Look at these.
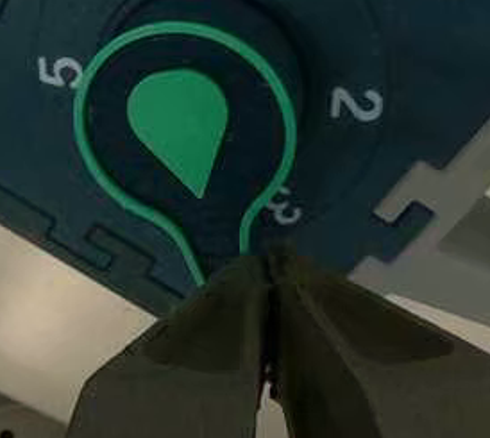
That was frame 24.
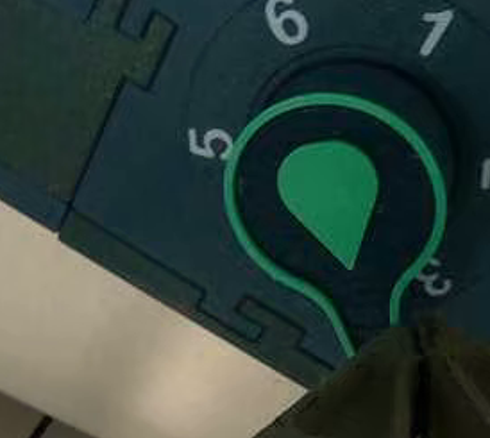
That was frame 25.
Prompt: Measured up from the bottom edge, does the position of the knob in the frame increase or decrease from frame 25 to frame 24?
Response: increase

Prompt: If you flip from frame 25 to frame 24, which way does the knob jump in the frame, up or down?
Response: up

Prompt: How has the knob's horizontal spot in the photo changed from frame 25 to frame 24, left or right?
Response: left

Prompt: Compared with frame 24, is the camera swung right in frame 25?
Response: no

